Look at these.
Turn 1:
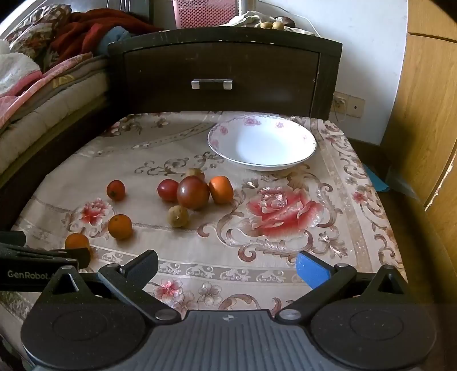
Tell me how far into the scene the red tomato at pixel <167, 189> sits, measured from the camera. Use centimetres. ~27.2 cm
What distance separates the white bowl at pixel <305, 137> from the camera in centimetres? ~35.3 cm
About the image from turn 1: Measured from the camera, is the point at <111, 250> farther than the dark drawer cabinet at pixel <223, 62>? no
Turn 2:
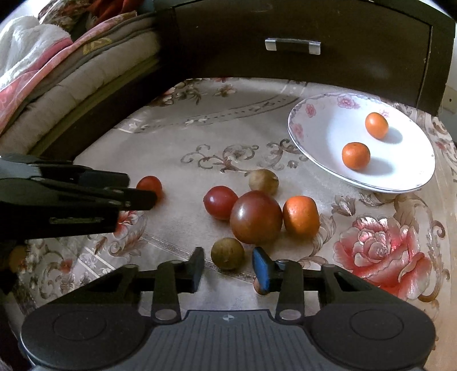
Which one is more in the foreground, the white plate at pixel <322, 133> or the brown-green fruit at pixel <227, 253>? the brown-green fruit
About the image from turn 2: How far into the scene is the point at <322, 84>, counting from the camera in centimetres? ~29.7 cm
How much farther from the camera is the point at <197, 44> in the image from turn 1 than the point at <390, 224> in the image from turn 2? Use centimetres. 20.9 cm
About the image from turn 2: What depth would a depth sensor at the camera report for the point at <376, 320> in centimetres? ~4.4 cm
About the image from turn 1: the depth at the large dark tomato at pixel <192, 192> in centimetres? ~25.0 cm
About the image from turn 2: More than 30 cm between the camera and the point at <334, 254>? no
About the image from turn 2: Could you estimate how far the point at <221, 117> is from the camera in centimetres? ~30.4 cm
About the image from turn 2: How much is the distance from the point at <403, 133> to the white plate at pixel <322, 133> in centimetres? ~11.8 cm
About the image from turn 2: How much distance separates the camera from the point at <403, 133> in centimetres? ~19.6 cm
